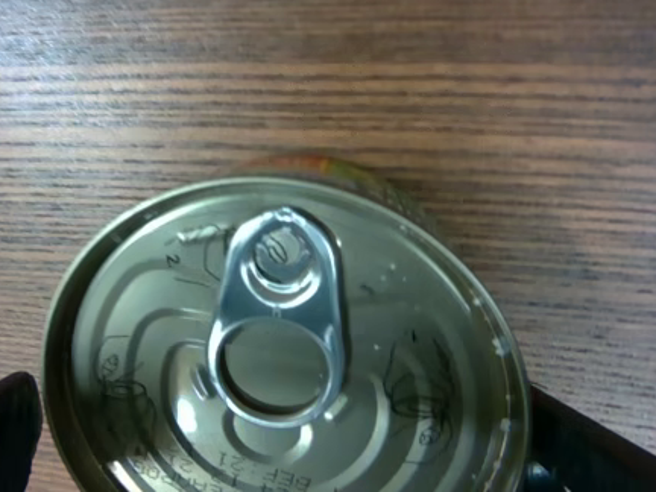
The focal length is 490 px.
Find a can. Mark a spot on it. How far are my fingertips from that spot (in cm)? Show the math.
Where the fingertips would meet: pixel (263, 398), depth ≈ 9.5 cm
Can: pixel (284, 357), depth ≈ 7.4 cm
Forward = object depth − fingertip depth = 7.4 − 9.5 = -2.1 cm
Right of the fingertips ≈ 0.3 cm
Down from the fingertips ≈ -1.4 cm
Distance = √(forward² + right² + down²) = √((-2.1)² + 0.3² + (-1.4)²) = 2.5 cm
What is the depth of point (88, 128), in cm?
10.4
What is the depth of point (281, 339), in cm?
7.3
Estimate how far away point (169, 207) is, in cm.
7.2
